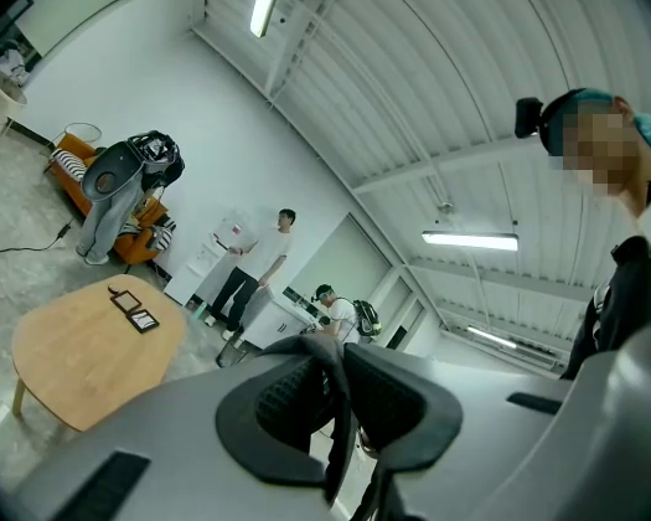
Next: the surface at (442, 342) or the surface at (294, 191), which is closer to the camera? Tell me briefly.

The closer one is the surface at (294, 191).

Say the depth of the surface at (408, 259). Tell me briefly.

Somewhere near 3.25 m.

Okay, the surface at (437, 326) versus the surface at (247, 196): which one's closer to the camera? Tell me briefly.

The surface at (247, 196) is nearer.

